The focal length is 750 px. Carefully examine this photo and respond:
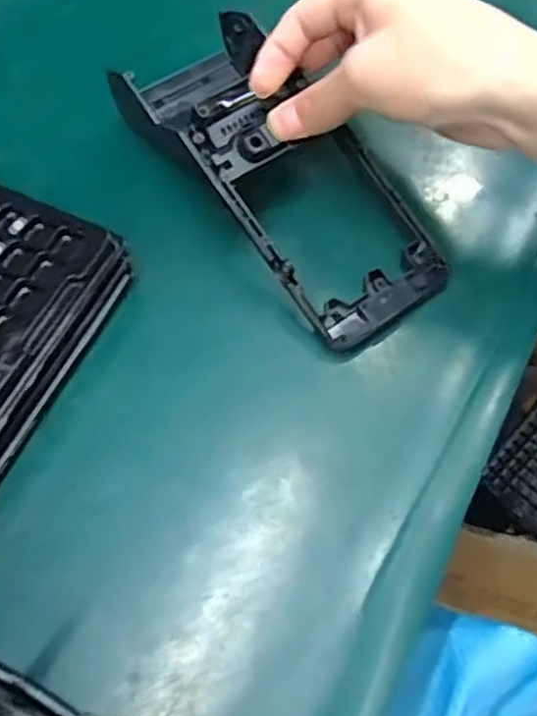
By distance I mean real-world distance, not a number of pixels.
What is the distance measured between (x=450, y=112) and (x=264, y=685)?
227mm

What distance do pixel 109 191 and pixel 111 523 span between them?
17.9 cm

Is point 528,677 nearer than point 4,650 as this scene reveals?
No

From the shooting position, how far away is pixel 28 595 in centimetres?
28.3

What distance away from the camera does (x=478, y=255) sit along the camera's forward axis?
0.38 metres

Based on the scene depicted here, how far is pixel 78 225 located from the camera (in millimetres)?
323

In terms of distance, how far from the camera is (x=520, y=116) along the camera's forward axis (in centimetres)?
28.0

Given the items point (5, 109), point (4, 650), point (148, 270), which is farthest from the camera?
point (5, 109)

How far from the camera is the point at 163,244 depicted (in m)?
0.38

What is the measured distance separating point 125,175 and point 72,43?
0.12 metres

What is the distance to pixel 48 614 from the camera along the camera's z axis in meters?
0.28

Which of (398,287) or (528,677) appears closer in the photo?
(398,287)

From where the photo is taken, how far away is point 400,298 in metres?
0.33

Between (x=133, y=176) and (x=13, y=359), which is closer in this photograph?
(x=13, y=359)

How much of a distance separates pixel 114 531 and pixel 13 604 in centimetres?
4.3

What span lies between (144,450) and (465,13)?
222mm

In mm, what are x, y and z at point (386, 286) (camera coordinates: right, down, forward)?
(53, -33, 334)

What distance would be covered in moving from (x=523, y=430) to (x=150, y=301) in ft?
2.01

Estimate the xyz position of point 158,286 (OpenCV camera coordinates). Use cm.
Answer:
(-5.3, -3.6, 36.7)

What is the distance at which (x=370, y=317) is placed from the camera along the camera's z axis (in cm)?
32.8

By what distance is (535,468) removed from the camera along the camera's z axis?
0.84m

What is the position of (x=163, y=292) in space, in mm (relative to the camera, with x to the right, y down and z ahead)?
(-51, -33, 365)

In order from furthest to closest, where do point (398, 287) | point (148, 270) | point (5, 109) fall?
point (5, 109)
point (148, 270)
point (398, 287)
